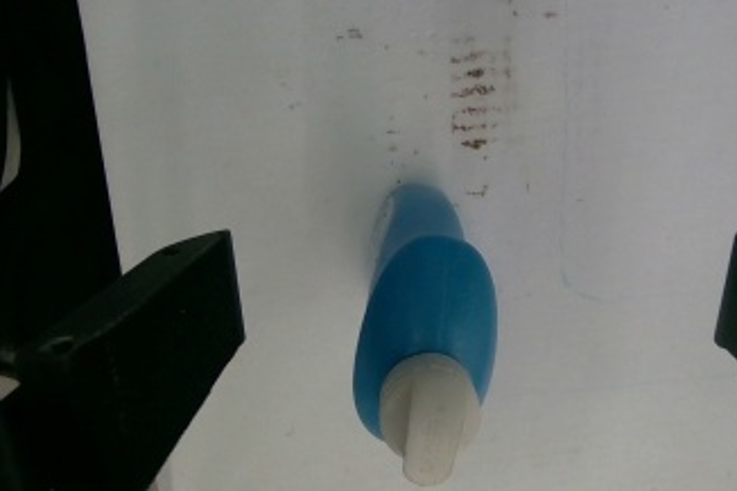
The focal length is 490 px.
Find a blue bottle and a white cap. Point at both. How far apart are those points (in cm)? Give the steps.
Blue bottle: pixel (426, 338), depth: about 16.6 cm
White cap: pixel (430, 415), depth: about 15.3 cm
Offset across the image: about 2.1 cm
Depth offset = 16.6 - 15.3 = 1.3 cm
Distance = sqrt(offset across the image^2 + depth offset^2) = sqrt(2.1^2 + 1.3^2) = 2.5 cm
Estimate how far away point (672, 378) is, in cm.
38.1
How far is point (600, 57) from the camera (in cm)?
32.4
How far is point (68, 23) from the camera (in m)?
0.343
